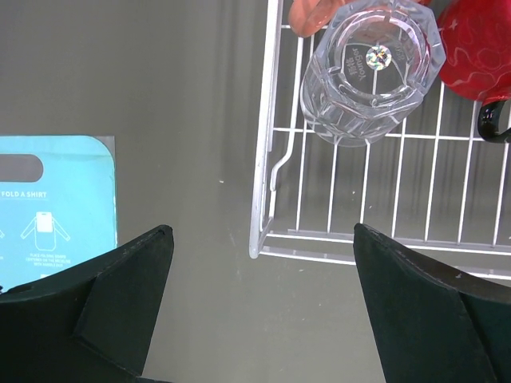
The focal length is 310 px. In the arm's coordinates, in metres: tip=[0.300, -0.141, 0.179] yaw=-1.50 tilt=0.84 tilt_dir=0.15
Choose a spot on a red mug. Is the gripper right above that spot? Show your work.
Red mug: at (474, 27)
Going straight down, the gripper lands at: (278, 205)
Offset right in the picture ≈ 0.125 m
Offset up in the picture ≈ 0.117 m
Picture right, in the arm's axes = (cos(yaw), sin(yaw)) = (cos(-1.50), sin(-1.50)) = (0.071, -0.997)
Picture up, in the arm's axes = (-sin(yaw), cos(yaw)) = (0.997, 0.071)
Move = offset right × picture right + offset up × picture up = 0.125 × (0.071, -0.997) + 0.117 × (0.997, 0.071) = (0.126, -0.116) m
Target = tip + move = (0.300, -0.141) + (0.126, -0.116) = (0.426, -0.257) m
Length of the move = √(0.126² + (-0.116)²) = 0.171 m
Lined up (within 0.02 m)? 0.171 ≥ 0.02, so no
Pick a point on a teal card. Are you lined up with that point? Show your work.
Teal card: at (57, 215)
Going straight down, the gripper lands at: (278, 205)
Offset right in the picture ≈ -0.245 m
Offset up in the picture ≈ -0.014 m
Picture right, in the arm's axes = (cos(yaw), sin(yaw)) = (cos(-1.50), sin(-1.50)) = (0.071, -0.997)
Picture up, in the arm's axes = (-sin(yaw), cos(yaw)) = (0.997, 0.071)
Move = offset right × picture right + offset up × picture up = -0.245 × (0.071, -0.997) + (-0.014) × (0.997, 0.071) = (-0.031, 0.243) m
Target = tip + move = (0.300, -0.141) + (-0.031, 0.243) = (0.269, 0.102) m
Length of the move = √((-0.031)² + 0.243²) = 0.245 m
Lined up (within 0.02 m)? 0.245 ≥ 0.02, so no
